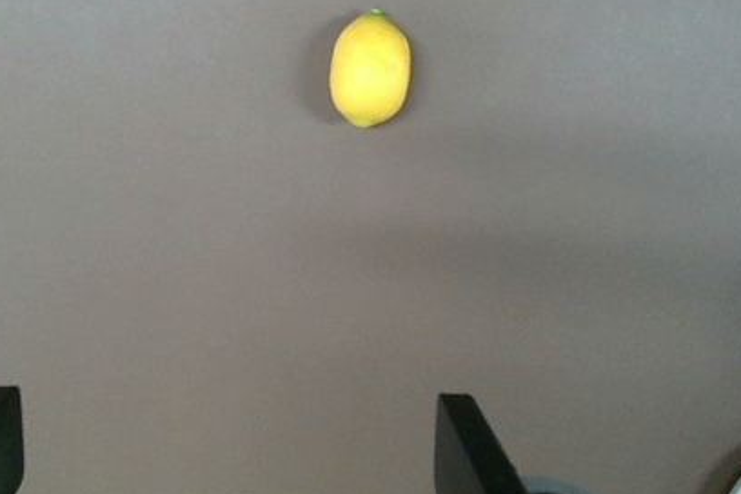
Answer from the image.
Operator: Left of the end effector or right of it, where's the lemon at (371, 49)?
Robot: Right
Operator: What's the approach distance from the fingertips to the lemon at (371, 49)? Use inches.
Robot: Roughly 15.0 inches
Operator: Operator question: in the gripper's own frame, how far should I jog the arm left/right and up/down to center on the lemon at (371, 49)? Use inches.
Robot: Right by 3.3 inches, up by 4.5 inches
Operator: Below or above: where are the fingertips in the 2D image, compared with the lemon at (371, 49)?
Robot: Below
